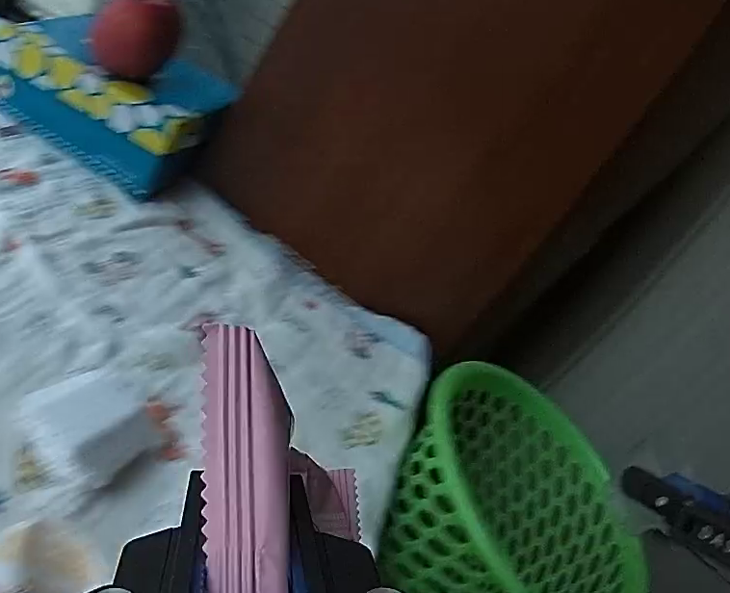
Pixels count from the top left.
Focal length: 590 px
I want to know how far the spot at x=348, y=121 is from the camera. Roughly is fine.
approx. 0.51 metres
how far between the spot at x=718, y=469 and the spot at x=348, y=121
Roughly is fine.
approx. 0.75 metres
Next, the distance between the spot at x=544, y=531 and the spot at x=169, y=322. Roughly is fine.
approx. 0.42 metres
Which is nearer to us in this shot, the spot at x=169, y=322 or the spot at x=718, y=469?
the spot at x=169, y=322
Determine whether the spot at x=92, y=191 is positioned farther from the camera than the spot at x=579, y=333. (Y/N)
N
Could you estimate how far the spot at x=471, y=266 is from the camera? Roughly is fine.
approx. 0.54 metres
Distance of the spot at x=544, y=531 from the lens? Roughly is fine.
approx. 0.55 metres
